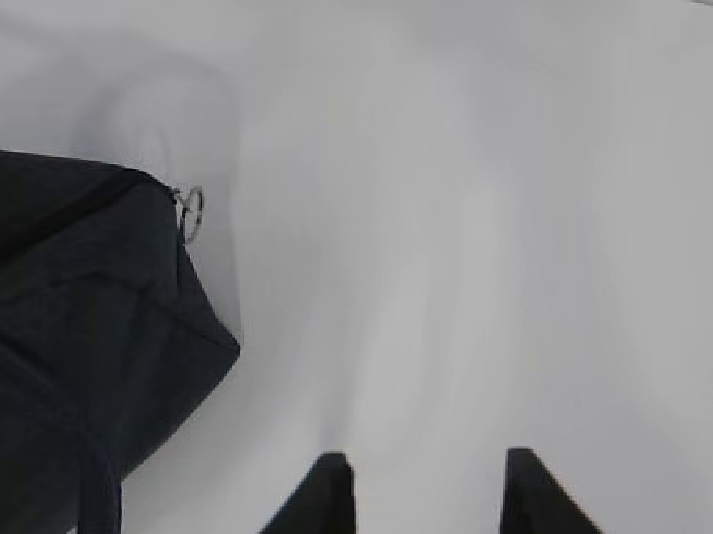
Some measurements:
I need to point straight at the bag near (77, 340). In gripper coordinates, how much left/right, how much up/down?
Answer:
left: 12.9 cm, down: 4.9 cm
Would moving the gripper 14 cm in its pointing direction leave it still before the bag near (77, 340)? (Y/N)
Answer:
Y
